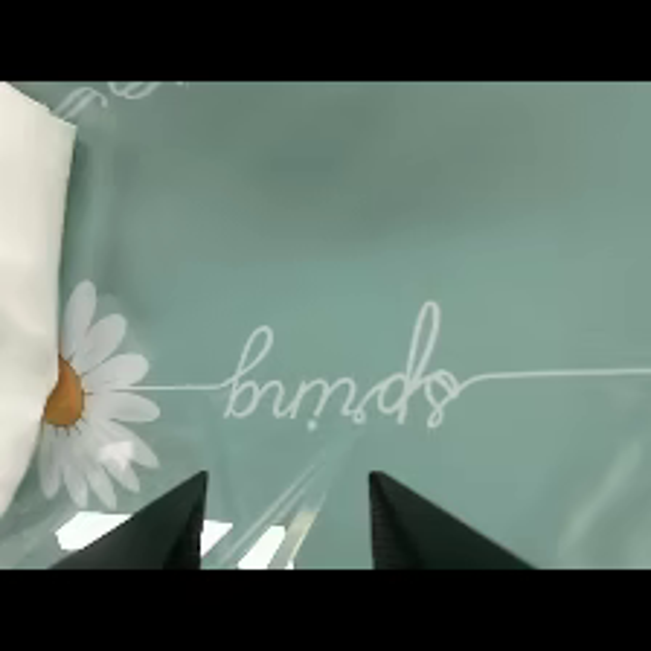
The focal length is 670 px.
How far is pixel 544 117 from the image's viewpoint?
0.658ft

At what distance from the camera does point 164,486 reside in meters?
0.309

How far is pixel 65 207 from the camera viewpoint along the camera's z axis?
28.5cm

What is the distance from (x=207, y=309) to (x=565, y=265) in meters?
0.134

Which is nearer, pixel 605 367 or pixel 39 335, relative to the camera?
pixel 605 367

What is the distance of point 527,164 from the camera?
0.206 meters

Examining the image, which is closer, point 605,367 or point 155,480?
point 605,367

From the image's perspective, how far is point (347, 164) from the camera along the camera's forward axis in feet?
0.758

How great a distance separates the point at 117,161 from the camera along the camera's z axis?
26.9 centimetres

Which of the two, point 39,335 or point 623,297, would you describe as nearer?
point 623,297

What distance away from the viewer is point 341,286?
245 mm

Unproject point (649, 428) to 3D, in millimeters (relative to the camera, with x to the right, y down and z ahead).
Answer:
(117, 21, 213)

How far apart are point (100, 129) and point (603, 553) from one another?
24.2cm

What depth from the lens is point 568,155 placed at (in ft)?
0.658

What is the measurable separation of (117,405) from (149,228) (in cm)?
8.1

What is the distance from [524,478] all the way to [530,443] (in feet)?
0.042

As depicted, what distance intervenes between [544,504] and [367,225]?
0.376ft

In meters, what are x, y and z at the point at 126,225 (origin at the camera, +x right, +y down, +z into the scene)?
(-0.065, -0.056, 0.275)

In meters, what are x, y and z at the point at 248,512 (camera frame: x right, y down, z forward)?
(-0.014, 0.063, 0.277)

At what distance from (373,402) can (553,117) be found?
11.2 centimetres

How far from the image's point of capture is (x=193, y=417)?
0.286m
